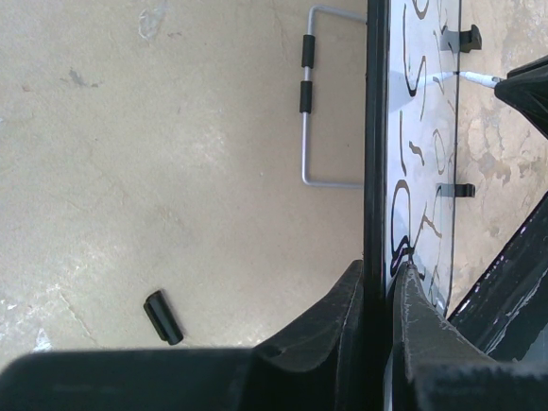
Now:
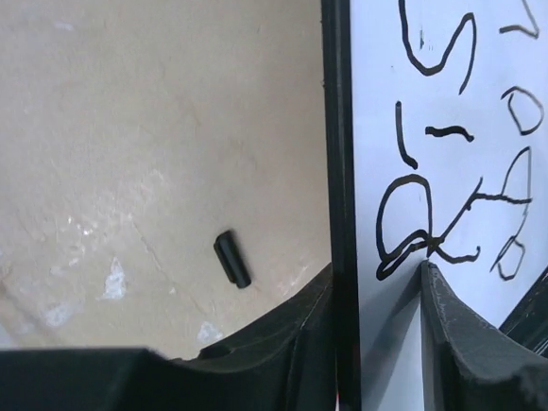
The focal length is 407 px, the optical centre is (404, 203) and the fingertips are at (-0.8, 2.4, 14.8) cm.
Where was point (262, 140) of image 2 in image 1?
[187, 204]
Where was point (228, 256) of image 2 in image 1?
[159, 315]
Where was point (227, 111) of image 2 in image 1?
[152, 182]
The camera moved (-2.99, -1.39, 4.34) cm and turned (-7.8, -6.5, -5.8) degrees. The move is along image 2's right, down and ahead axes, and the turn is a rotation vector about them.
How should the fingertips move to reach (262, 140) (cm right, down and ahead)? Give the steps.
Match in image 1: (187, 204)
Lens distortion: small, but the shift is too small to rely on once the turn is undone
Depth by eye ≈ 28.0 cm
Right of the camera = (x - centre x) · depth / focal length = (262 - 404) · 28.0 / 407 = -9.8 cm
Down from the camera = (y - centre y) · depth / focal length = (140 - 203) · 28.0 / 407 = -4.3 cm
From the fingertips = (right, down, depth) - fingertips = (-9.8, -4.3, 28.0) - (-0.8, 2.4, 14.8) = (-9.0, -6.7, 13.2) cm
Would the fingertips close on that exact spot? no
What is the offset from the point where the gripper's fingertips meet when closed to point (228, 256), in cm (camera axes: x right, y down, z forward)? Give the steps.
Match in image 1: (159, 315)
Lens distortion: small
Without the rotation = (159, 315) rotated by (7.8, 6.5, 5.8) degrees = (216, 232)
Disparity in y = 232 - 256 = -24 px
Pixels from centre = 232 - 203 = 29 px
Depth = (focal length · move down - pixels from centre · move ahead) / disparity = (407 · (-1.39) - 29 · 4.34) / (-24) = (-565.73 - 125.86) / (-24) = -691.59 / (-24) = 28.8 cm
Right of the camera = (x - centre x) · depth / focal length = (228 - 404) · 28.8 / 407 = -12.5 cm
Down from the camera = (y - centre y) · depth / focal length = (256 - 203) · 28.8 / 407 = 3.8 cm
From the fingertips = (right, down, depth) - fingertips = (-12.5, 3.8, 28.8) - (-0.8, 2.4, 14.8) = (-11.7, 1.4, 14.0) cm
Would the fingertips close on that exact spot? no
